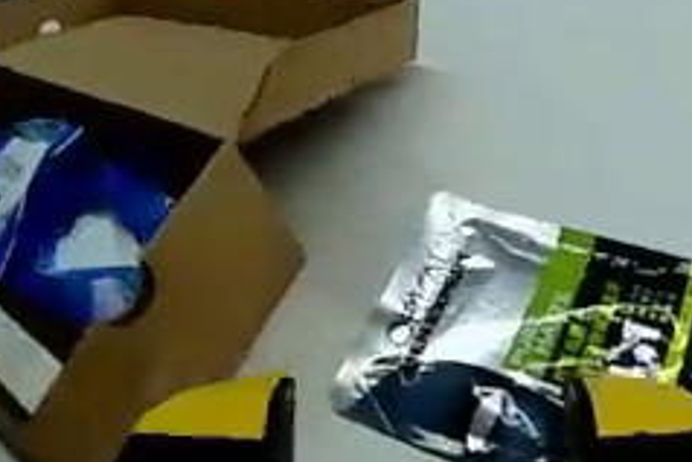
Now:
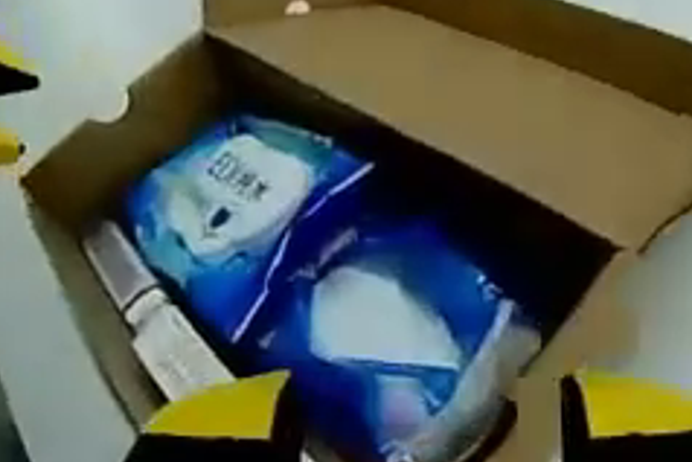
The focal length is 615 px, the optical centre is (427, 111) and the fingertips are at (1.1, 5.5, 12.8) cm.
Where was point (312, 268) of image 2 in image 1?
[61, 225]
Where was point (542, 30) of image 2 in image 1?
[233, 6]
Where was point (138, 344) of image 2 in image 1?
out of view
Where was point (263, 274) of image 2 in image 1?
[11, 226]
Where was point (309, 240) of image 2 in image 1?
[42, 194]
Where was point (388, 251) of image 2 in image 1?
[104, 195]
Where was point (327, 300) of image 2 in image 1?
[66, 242]
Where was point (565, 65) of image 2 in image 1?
[256, 31]
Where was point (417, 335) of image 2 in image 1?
[118, 248]
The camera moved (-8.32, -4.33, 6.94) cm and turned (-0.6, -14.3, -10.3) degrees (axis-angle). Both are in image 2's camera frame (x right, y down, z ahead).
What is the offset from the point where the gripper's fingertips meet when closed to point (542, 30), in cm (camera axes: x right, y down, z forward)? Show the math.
Match in image 1: (233, 6)
Lens distortion: too large to triangulate
Depth by eye ≈ 36.9 cm
Right of the camera ≈ 7.0 cm
Down from the camera ≈ -5.0 cm
Offset = (right, down, depth) − fingertips = (7.0, -5.0, 36.9) − (1.1, 5.5, 12.8) = (5.9, -10.5, 24.1) cm
If I closed now, would that point be between the fingertips? no
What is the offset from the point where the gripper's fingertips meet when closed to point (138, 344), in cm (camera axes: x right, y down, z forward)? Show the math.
Match in image 1: out of view, so can't triangulate
Depth by eye ≈ 22.9 cm
Right of the camera ≈ -12.4 cm
Down from the camera ≈ 10.0 cm
Offset = (right, down, depth) − fingertips = (-12.4, 10.0, 22.9) − (1.1, 5.5, 12.8) = (-13.5, 4.5, 10.1) cm
If I closed now, would that point be between the fingertips? no
